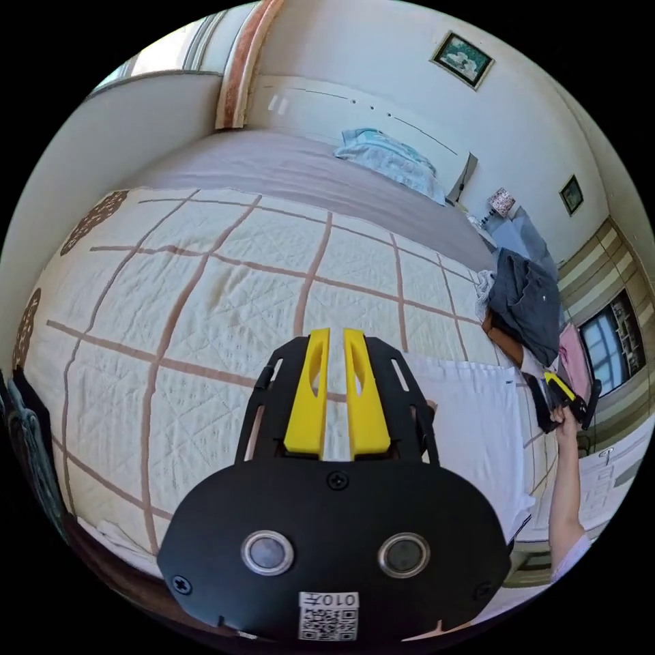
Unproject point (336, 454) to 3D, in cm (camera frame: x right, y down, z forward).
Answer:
(0.8, 15.3, 21.9)

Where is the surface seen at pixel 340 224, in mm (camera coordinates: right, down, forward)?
(25, -291, 456)

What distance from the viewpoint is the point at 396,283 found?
0.412 metres

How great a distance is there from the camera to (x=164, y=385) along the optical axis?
0.605ft

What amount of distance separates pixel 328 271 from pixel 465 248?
2.778 ft

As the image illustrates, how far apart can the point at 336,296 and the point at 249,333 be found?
163 millimetres

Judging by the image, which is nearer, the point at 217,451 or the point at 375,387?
the point at 375,387

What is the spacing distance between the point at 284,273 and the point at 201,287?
142 millimetres

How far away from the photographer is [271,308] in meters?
0.285

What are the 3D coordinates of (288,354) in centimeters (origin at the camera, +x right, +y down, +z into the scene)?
(-2.2, 1.0, 9.9)

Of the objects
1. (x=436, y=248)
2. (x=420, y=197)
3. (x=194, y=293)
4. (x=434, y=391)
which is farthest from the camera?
(x=420, y=197)

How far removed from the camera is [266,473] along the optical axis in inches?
1.86

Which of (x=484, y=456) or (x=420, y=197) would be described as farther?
(x=420, y=197)

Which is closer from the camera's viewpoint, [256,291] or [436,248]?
[256,291]

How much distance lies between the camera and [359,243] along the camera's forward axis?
1.437 feet

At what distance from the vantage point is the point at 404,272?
44.8 centimetres

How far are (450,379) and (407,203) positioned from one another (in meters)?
0.855

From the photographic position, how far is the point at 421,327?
1.238 feet

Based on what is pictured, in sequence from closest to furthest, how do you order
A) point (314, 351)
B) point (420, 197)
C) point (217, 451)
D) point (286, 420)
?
point (286, 420) < point (314, 351) < point (217, 451) < point (420, 197)

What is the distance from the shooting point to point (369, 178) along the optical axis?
0.790 meters

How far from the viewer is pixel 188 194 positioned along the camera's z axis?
35.2 cm

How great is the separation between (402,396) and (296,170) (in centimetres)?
86.7

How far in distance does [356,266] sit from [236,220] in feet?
0.944
